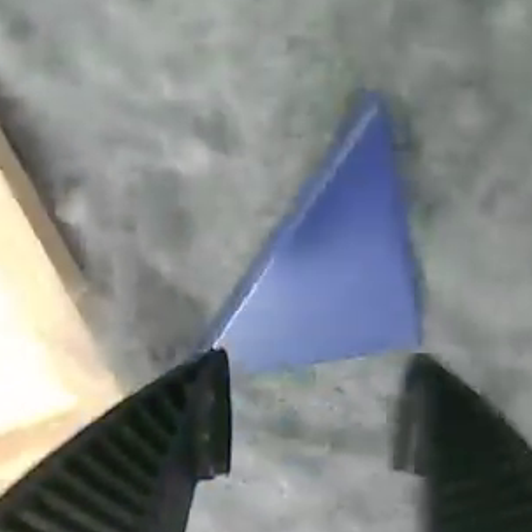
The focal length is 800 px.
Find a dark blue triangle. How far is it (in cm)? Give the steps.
Pixel: (330, 274)
Endpoints: (285, 216), (421, 305)
Size in the image = √((421 - 285)² + (305 - 216)²) = 163 px
True size ≈ 3.1 cm
Depth = focal length × true size / size in the image = 800 × 3.1 / 163 = 15.2 cm
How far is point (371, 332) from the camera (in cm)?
15.4
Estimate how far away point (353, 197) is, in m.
0.14
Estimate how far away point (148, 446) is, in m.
0.10
